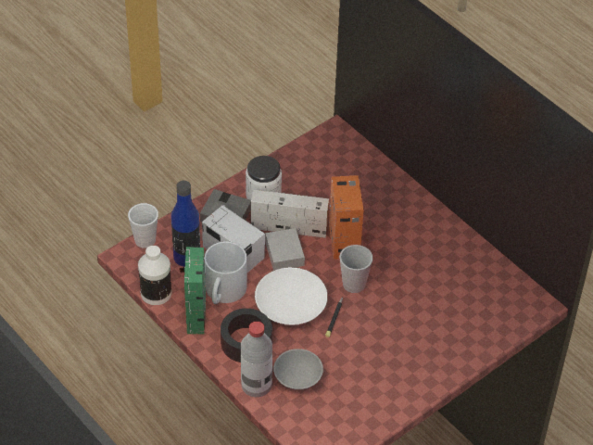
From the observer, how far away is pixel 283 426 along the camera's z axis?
316.2cm

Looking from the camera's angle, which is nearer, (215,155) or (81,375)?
(81,375)

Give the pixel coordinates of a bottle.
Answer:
(184, 223)

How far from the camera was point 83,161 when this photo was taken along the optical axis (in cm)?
464.8

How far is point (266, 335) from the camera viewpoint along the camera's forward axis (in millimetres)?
3121

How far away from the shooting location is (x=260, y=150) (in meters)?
4.69

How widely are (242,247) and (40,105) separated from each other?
5.438ft

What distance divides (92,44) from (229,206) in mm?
1644

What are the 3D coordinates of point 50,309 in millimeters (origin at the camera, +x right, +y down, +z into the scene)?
(-671, 236, 4283)

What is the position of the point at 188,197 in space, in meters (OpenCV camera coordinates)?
(-0.226, -0.053, 3.287)

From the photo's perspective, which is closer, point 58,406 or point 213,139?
point 58,406

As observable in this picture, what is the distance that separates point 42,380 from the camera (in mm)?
2990

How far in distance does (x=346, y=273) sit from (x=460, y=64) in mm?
502

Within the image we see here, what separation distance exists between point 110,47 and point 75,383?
129.5 cm

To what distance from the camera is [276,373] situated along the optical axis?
322.0cm

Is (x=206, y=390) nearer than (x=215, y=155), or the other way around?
(x=206, y=390)

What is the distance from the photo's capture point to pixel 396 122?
3.56 meters

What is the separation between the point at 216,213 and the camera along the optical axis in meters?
3.42

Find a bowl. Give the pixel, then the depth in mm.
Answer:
(291, 296), 3378 mm
